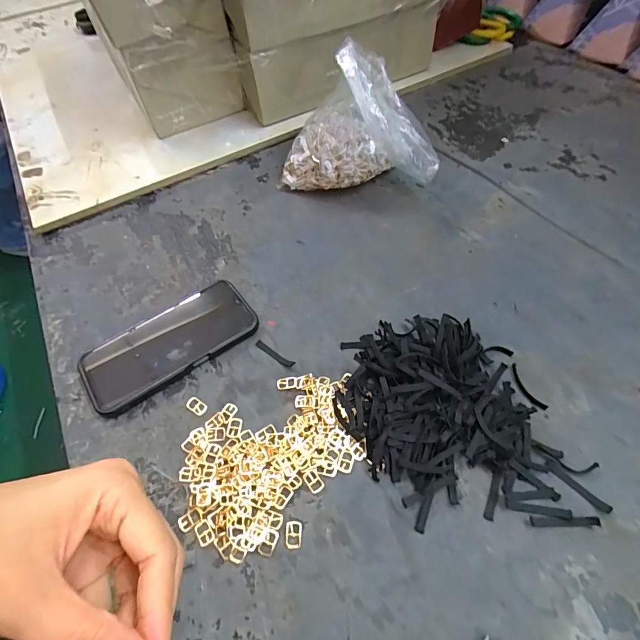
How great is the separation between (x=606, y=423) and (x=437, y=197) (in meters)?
0.311

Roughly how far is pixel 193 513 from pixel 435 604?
18.5 centimetres

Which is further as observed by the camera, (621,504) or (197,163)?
(197,163)

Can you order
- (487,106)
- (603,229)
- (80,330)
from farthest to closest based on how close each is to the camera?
(487,106) > (603,229) > (80,330)

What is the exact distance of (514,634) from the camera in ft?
0.854

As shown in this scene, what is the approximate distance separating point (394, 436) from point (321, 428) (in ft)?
0.202

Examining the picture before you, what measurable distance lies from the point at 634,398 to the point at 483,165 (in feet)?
1.107

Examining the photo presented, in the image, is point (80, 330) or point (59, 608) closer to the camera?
point (59, 608)

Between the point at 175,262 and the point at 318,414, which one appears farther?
the point at 175,262

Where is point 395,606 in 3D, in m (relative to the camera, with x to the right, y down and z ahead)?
(0.051, 0.194, 0.272)

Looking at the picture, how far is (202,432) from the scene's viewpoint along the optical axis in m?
0.348

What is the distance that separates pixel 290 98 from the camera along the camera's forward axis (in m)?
0.588

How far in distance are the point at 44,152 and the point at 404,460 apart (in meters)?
0.662

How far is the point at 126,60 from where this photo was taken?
0.512 metres

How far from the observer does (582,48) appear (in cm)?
66.2

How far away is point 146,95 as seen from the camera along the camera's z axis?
1.807 feet

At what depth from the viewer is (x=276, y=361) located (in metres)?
0.389

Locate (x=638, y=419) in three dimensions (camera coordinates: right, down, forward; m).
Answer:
(0.269, 0.085, 0.340)

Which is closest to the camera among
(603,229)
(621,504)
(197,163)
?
(621,504)

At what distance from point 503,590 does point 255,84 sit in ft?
2.053

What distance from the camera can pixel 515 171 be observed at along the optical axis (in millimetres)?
523

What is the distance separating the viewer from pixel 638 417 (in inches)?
13.43

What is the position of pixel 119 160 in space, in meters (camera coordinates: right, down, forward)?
(-0.288, -0.229, 0.578)
